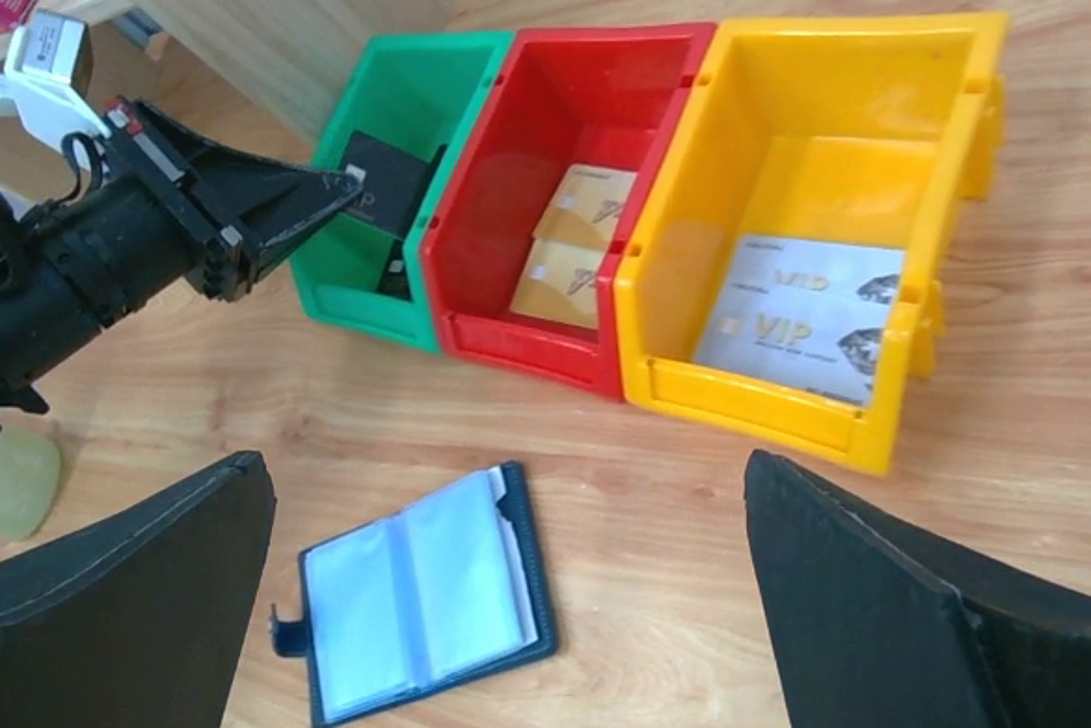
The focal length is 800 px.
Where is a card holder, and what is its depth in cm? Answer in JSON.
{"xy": [423, 589], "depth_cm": 42.6}
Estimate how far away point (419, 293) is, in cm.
43.6
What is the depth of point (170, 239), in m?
0.385
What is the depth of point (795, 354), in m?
0.371
